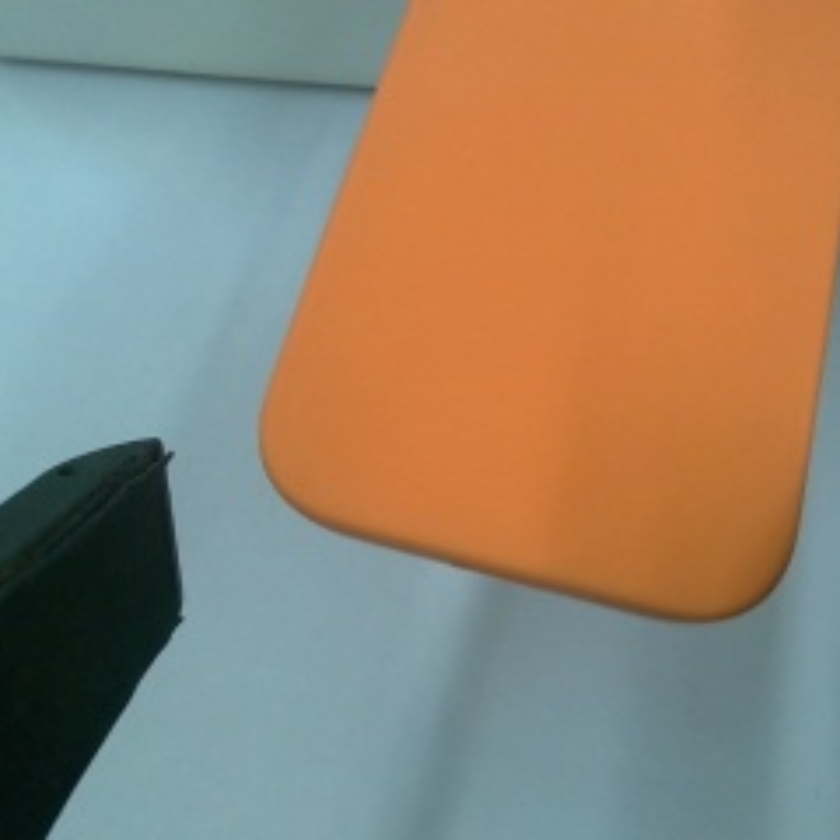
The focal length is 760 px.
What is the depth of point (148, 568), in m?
0.082
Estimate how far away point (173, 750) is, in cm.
17.9
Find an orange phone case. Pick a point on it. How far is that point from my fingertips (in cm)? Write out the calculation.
Where the fingertips would meet: pixel (530, 470), depth ~ 11.4 cm
Orange phone case: pixel (540, 421), depth ~ 10.3 cm
Forward = object depth - fingertip depth = 10.3 - 11.4 = -1.1 cm
Right of the fingertips ~ 0.0 cm
Down from the fingertips ~ -0.7 cm
Straight-line distance = sqrt(forward**2 + right**2 + down**2) = sqrt((-1.1)**2 + 0.0**2 + (-0.7)**2) = 1.3 cm
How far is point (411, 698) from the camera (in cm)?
18.4
